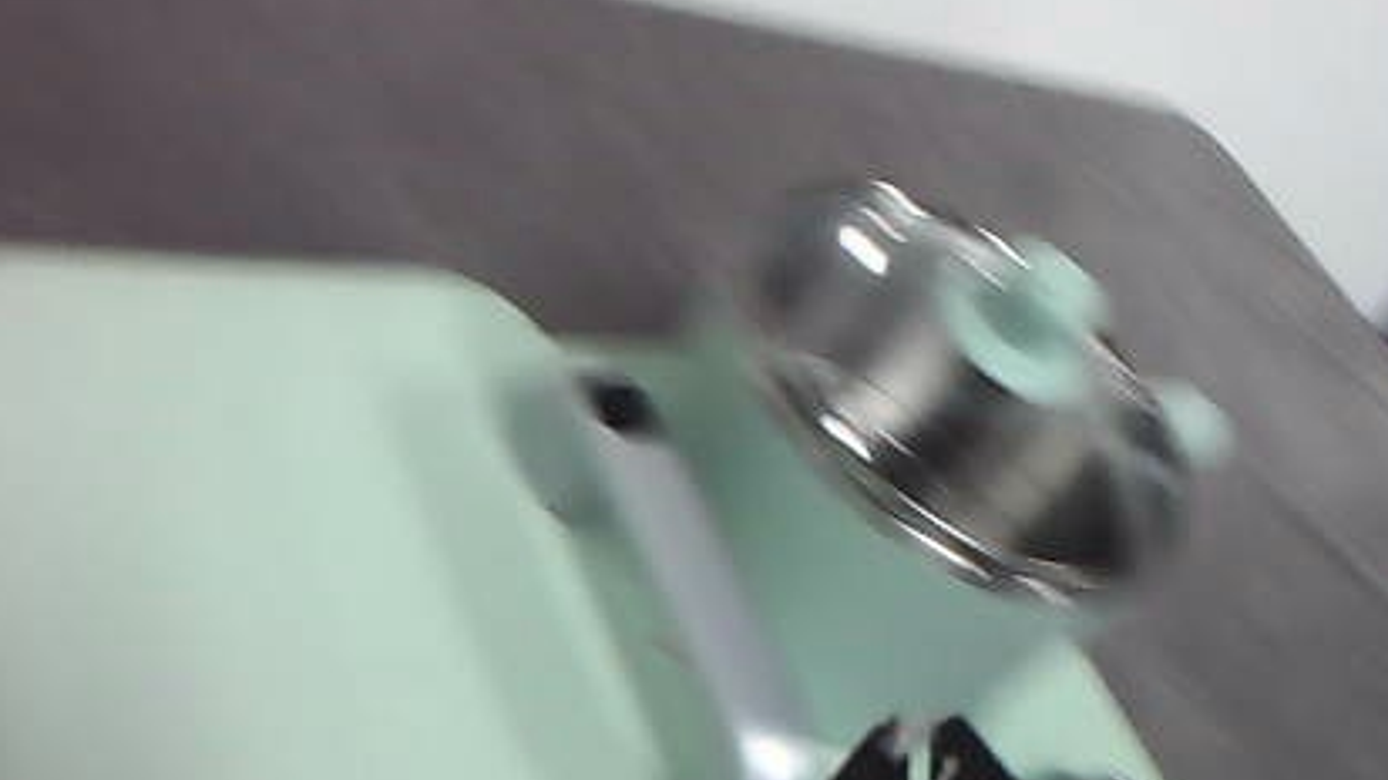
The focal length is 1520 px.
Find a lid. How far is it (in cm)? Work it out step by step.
Location: (935, 354)
Edge pixels: (781, 218), (1162, 552)
Apparent size = √((1162 - 781)² + (552 - 218)²) = 507 px
True size ≈ 15.4 cm
Depth = focal length × true size / apparent size = 1520 × 15.4 / 507 = 46.2 cm
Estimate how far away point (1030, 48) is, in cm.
100.9
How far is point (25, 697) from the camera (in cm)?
29.9
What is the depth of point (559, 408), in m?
0.386
